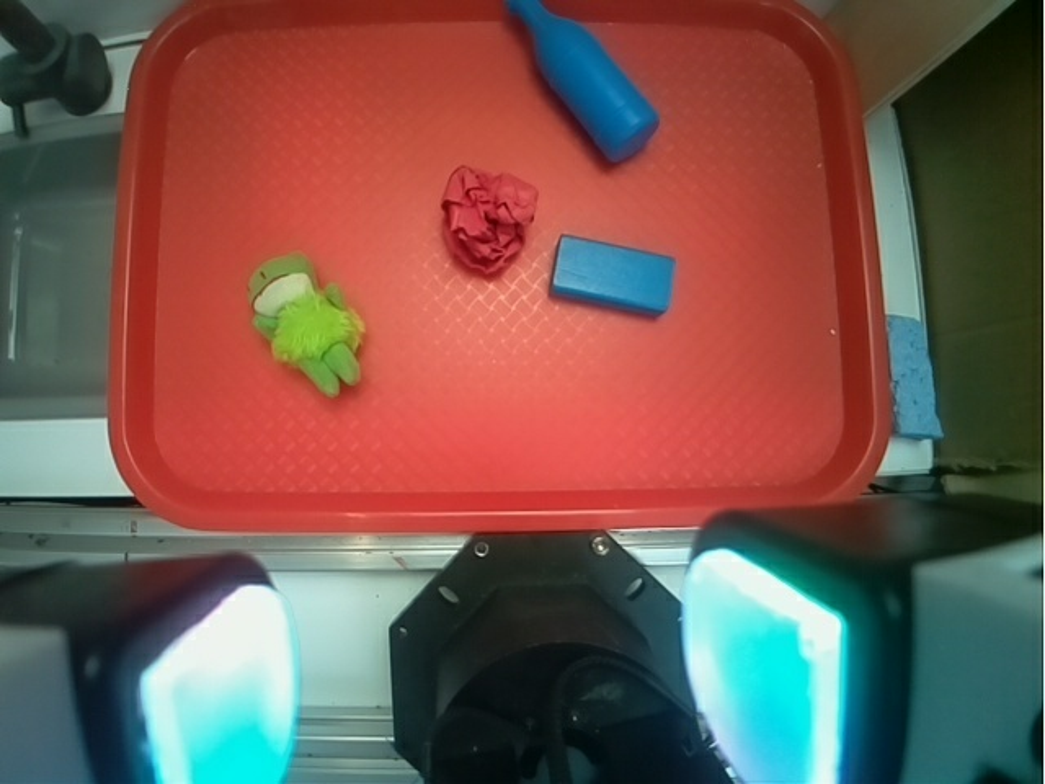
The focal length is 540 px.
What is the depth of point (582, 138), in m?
0.303
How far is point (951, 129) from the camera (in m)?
0.278
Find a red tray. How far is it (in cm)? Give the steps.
Pixel: (490, 456)
Opposite edges: (115, 266), (877, 266)
Span in the image = 877 - 115 = 762 px
Actual span ~ 42.0 cm
Distance from the camera = focal length * actual span / span in the image = 540 * 42.0 / 762 = 29.8 cm
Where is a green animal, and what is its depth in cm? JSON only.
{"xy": [304, 319], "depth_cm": 25.4}
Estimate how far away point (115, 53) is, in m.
0.305
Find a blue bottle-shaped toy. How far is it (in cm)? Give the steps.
Pixel: (585, 80)
Opposite edges: (552, 91), (605, 50)
Span in the image = sqrt((605 - 552)**2 + (91 - 50)**2) = 67 px
Actual span ~ 3.4 cm
Distance from the camera = focal length * actual span / span in the image = 540 * 3.4 / 67 = 27.4 cm
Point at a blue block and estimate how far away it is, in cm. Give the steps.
Pixel: (613, 273)
Opposite edges: (553, 264), (673, 289)
Span in the image = sqrt((673 - 553)**2 + (289 - 264)**2) = 123 px
Actual span ~ 6.6 cm
Distance from the camera = focal length * actual span / span in the image = 540 * 6.6 / 123 = 29.0 cm
